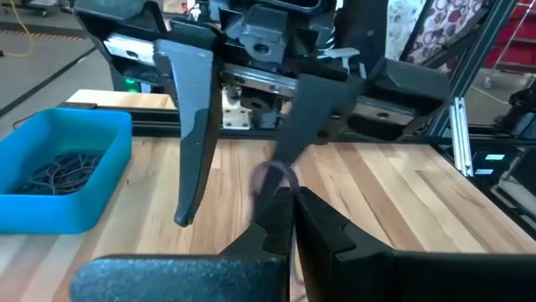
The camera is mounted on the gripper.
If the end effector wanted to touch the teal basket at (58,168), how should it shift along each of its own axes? left 302 mm, then down 90 mm, then forward 242 mm
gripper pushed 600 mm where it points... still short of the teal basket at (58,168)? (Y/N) N
